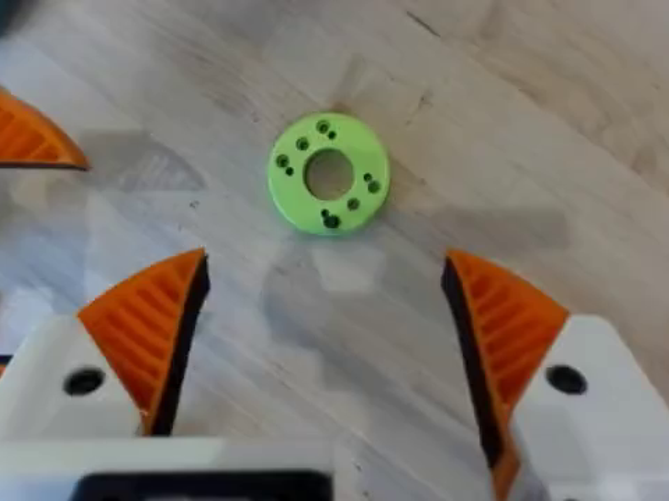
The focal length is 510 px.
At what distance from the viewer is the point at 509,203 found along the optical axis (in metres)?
0.391

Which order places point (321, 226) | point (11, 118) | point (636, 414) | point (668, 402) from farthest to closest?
point (668, 402) → point (321, 226) → point (11, 118) → point (636, 414)

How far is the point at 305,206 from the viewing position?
1.225 feet

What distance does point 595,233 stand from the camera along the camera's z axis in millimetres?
391

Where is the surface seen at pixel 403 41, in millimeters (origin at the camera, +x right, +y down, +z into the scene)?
(51, -156, 380)

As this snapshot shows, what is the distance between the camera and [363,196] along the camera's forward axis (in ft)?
1.216

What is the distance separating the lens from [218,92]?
38.5 centimetres

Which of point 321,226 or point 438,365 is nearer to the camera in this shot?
point 321,226

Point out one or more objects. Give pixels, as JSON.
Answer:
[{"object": "green ring", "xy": [331, 173]}]

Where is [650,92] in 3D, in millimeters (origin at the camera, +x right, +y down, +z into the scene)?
(230, -116, 380)

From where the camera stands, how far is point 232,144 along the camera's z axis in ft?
1.272

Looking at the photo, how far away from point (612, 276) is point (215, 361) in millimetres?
313

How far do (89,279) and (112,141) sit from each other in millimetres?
112

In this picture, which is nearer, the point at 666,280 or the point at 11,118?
the point at 11,118

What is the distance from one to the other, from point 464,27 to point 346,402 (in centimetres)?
30.1

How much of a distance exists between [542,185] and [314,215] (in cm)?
17.3

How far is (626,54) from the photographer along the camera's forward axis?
0.378 metres

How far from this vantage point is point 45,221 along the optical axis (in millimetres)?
398
